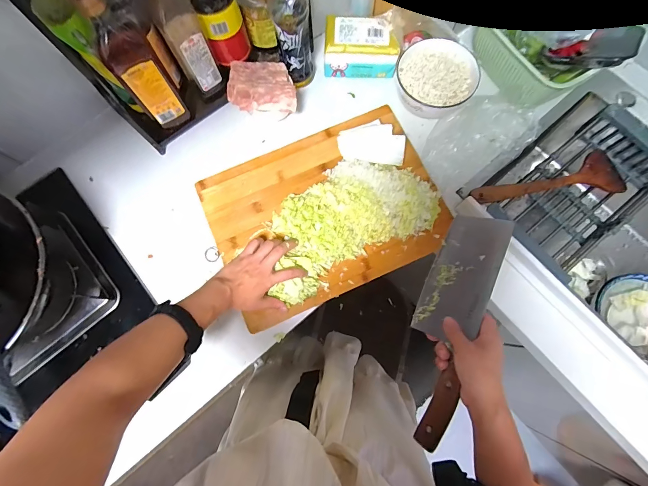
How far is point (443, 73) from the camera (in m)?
0.587
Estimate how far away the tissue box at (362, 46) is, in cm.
64.3
